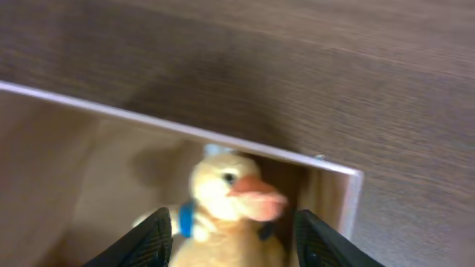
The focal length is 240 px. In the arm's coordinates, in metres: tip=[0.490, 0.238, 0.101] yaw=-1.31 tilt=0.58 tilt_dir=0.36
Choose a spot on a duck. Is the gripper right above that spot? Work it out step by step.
Duck: pixel (223, 200)
Spot straight below the gripper: (241, 203)
Gap right in the picture ≈ -0.010 m
Gap up in the picture ≈ 0.000 m
Picture right, in the arm's axes = (cos(yaw), sin(yaw)) = (cos(-1.31), sin(-1.31)) = (0.258, -0.966)
Picture up, in the arm's axes = (-sin(yaw), cos(yaw)) = (0.966, 0.258)
Move = gap right × picture right + gap up × picture up = -0.010 × (0.258, -0.966) + 0.000 × (0.966, 0.258) = (-0.003, 0.010) m
Goal = tip + move = (0.490, 0.238) + (-0.003, 0.010) = (0.487, 0.248) m
Distance to move = √((-0.003)² + 0.010²) = 0.010 m
Lined up (within 0.02 m)? 0.010 < 0.02, so yes
